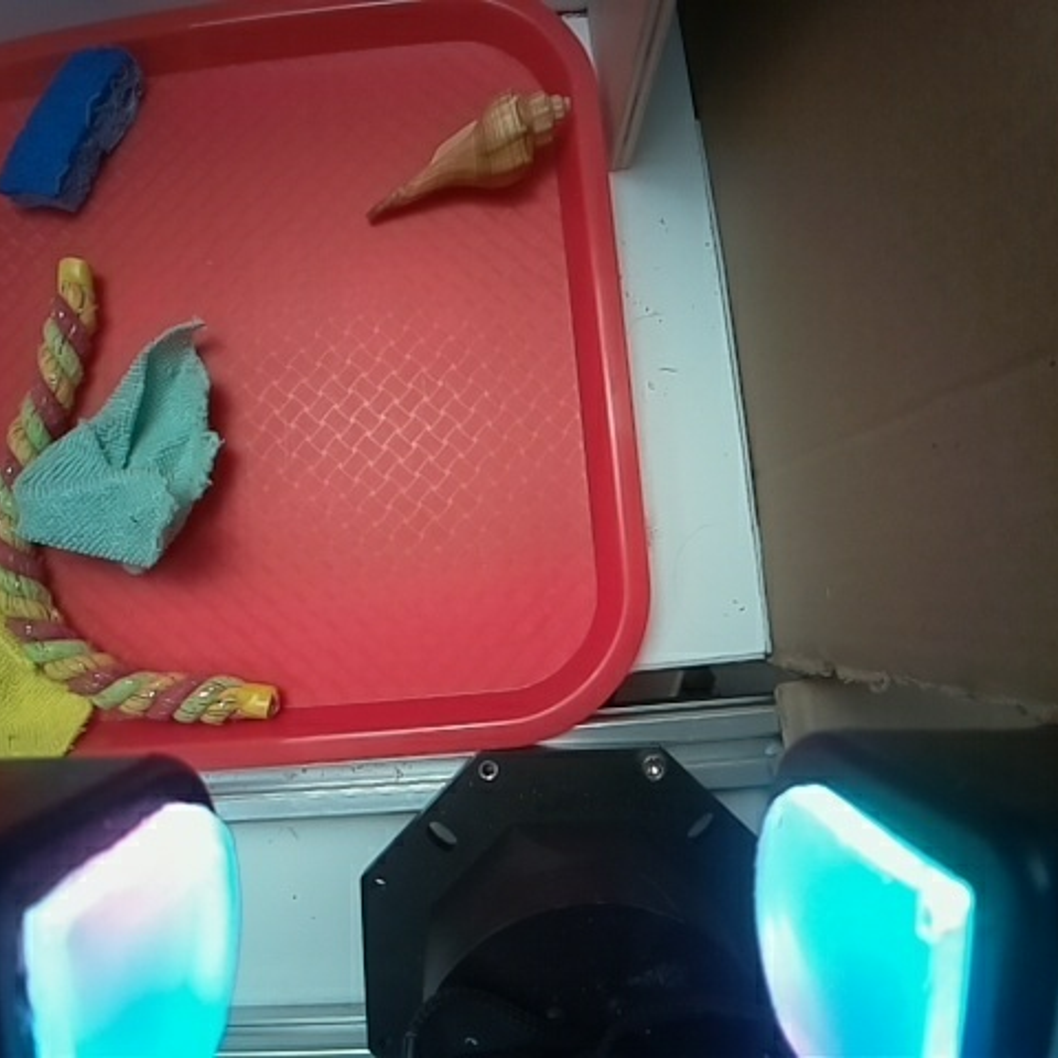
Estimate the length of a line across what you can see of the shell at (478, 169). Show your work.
True span ≈ 2.6 cm
Edge pixels: (450, 136), (494, 189)
Apparent span = √((494 − 450)² + (189 − 136)²) = 69 px
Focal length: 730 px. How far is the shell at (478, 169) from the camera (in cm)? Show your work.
Distance from the camera = focal length × true span ÷ apparent span = 730 × 2.6 ÷ 69 = 27.5 cm
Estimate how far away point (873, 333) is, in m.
0.199
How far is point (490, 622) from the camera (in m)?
0.283
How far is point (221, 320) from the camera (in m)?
0.294
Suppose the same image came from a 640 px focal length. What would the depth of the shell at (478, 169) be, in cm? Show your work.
Distance from the camera = focal length × true span ÷ apparent span = 640 × 2.6 ÷ 69 = 24.1 cm
